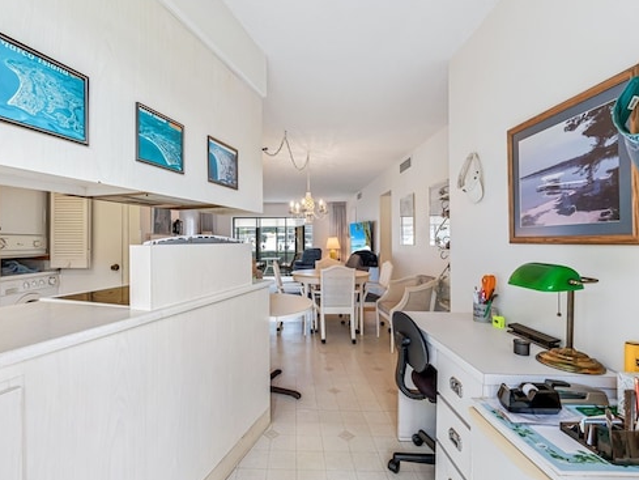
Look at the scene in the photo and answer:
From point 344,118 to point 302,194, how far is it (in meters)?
5.50

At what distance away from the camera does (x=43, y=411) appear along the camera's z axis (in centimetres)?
82

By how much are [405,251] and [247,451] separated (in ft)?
13.5

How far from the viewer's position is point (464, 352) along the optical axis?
1442mm

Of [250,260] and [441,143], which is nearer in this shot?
[250,260]

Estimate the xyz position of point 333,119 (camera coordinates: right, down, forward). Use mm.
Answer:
(132, -1344, 3697)

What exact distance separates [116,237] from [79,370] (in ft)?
7.26

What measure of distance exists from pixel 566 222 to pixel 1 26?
6.74ft

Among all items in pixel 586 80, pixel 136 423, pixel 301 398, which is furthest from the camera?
pixel 301 398

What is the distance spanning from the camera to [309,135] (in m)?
4.22

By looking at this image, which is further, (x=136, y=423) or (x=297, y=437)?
(x=297, y=437)

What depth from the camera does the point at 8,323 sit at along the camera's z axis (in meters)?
0.97

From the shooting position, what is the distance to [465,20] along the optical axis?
6.87ft

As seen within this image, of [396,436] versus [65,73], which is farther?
[396,436]

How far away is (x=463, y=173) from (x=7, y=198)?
3.32 m

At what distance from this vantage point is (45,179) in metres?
1.05

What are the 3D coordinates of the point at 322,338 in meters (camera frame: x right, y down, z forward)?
(0.00, 1.26, 4.20)

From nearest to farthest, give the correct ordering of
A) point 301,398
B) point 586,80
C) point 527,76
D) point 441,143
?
point 586,80
point 527,76
point 301,398
point 441,143

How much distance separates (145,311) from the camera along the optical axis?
1215 mm

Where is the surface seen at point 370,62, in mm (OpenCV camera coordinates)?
(363, -1340, 2530)

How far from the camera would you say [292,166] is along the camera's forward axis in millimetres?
5852

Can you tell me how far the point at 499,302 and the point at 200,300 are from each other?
1662mm

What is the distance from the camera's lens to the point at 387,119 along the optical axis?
378 cm
